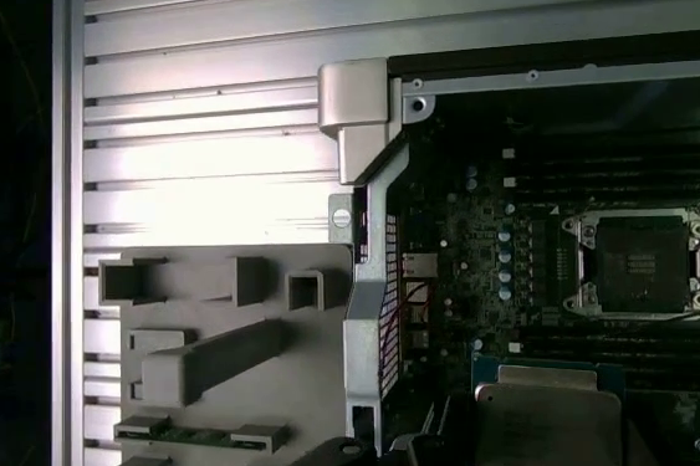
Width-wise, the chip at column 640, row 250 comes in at 6.1 cm.
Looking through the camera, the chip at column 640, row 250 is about 33.6 cm away.
